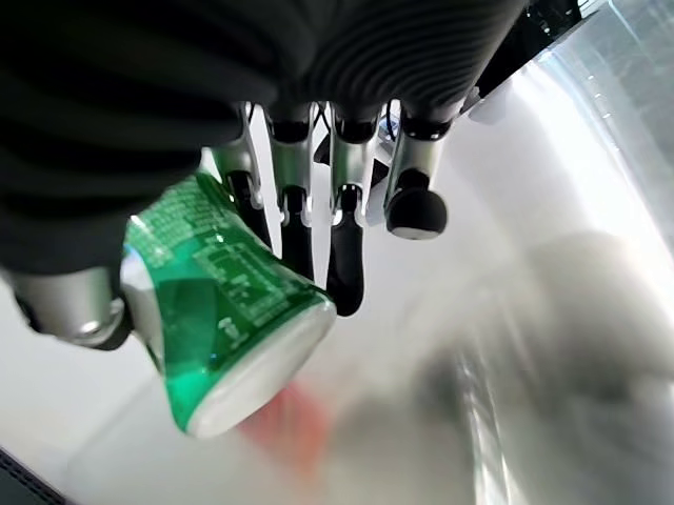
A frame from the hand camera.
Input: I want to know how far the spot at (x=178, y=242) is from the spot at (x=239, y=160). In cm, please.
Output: Somewhere around 4.9 centimetres.
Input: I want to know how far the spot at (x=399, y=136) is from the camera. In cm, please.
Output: 10.9 centimetres.
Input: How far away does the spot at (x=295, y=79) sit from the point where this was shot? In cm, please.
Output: It's 6.8 centimetres away.
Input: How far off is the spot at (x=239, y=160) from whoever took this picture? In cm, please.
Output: It's about 13.8 centimetres away.
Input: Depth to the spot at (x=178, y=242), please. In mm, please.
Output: The depth is 108 millimetres.
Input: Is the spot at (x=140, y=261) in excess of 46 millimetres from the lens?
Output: Yes
